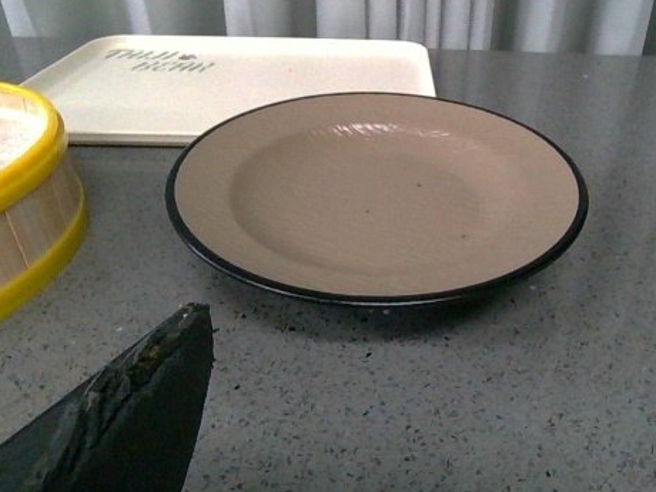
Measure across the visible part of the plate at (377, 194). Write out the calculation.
Real size: about 21.1 cm
Edge pixels: (166, 200), (588, 200)
Size in the image = 588 - 166 = 422 px
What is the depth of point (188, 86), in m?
0.575
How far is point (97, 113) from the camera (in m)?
0.509
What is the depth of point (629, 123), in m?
0.509
